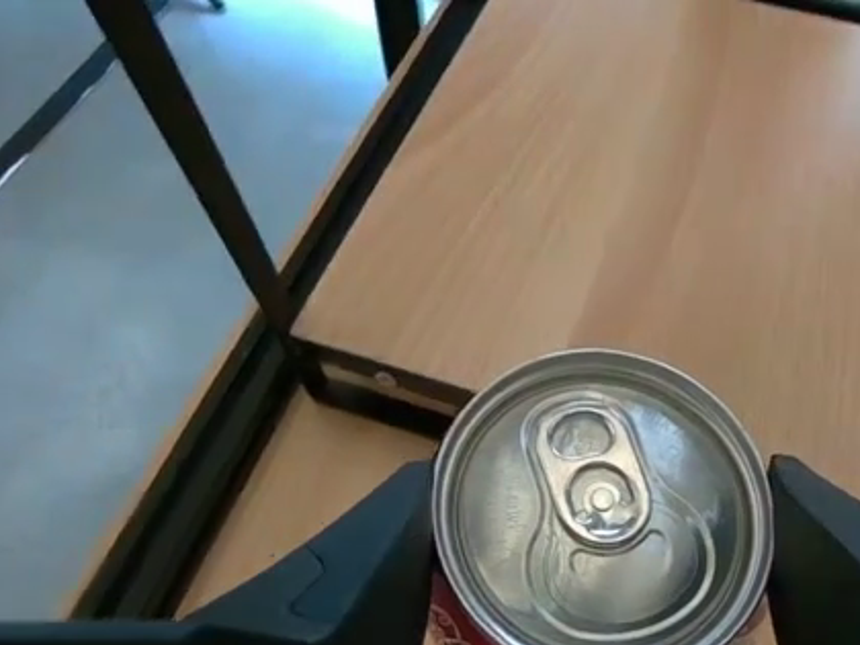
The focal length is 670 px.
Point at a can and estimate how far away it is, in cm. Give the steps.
Pixel: (600, 500)
Edge pixels: (436, 539), (769, 544)
Apparent span = sqrt((769 - 436)^2 + (544 - 539)^2) = 333 px
Real span ≈ 4.4 cm
Depth = focal length * real span / apparent span = 670 * 4.4 / 333 = 8.9 cm
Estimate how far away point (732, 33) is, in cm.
25.8
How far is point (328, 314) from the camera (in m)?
0.20
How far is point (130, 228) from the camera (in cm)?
116.0
